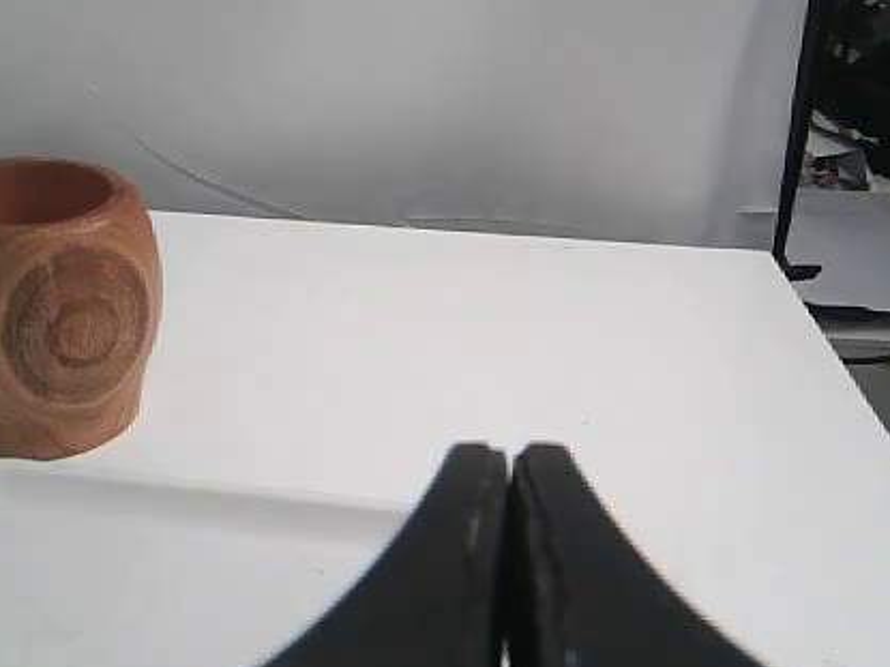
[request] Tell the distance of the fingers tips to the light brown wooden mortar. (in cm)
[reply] 34.9
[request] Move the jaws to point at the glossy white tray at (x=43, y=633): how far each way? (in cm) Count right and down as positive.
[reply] (-15.5, 17.0)
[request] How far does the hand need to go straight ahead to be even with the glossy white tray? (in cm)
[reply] 20.3
